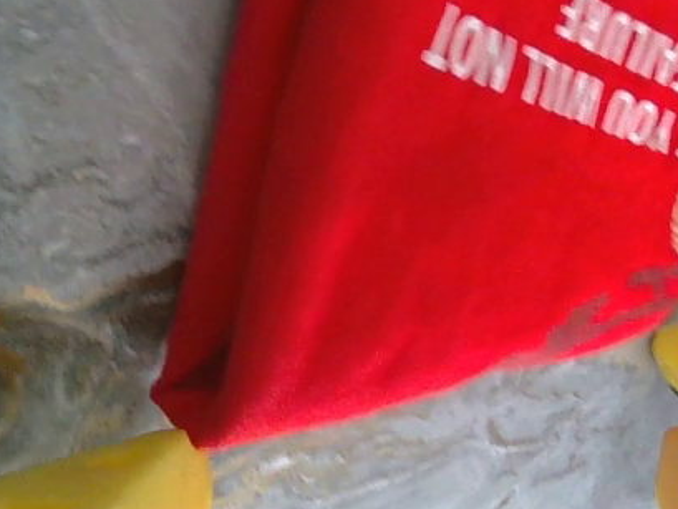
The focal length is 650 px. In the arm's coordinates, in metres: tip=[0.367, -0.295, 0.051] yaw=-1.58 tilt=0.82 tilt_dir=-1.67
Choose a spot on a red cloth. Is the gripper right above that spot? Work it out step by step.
Red cloth: at (508, 27)
Spot straight below the gripper: (356, 407)
Gap right in the image: about 0.037 m
Gap up in the image: about 0.053 m
Image right, in the arm's axes = (cos(yaw), sin(yaw)) = (cos(-1.58), sin(-1.58)) = (-0.009, -1.000)
Image up, in the arm's axes = (-sin(yaw), cos(yaw)) = (1.000, -0.009)
Move = gap right * image right + gap up * image up = 0.037 * (-0.009, -1.000) + 0.053 * (1.000, -0.009) = (0.053, -0.037) m
New position = tip + move = (0.367, -0.295) + (0.053, -0.037) = (0.420, -0.332) m
Length of the move = sqrt(0.053^2 + (-0.037)^2) = 0.065 m
Lined up (within 0.02 m)? 0.065 >= 0.02, so no
